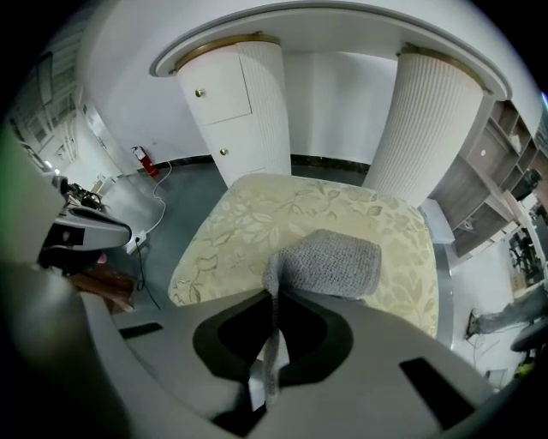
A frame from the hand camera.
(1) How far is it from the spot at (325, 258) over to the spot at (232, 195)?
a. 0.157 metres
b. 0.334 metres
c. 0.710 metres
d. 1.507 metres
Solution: a
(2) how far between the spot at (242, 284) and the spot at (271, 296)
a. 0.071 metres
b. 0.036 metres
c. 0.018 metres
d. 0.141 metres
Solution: b
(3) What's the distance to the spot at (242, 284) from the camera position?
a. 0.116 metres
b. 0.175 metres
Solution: a
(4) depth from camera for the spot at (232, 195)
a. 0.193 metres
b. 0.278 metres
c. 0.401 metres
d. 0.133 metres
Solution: a
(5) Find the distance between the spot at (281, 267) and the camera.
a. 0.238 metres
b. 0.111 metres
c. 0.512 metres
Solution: b
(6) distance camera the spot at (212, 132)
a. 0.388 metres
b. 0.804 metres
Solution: a
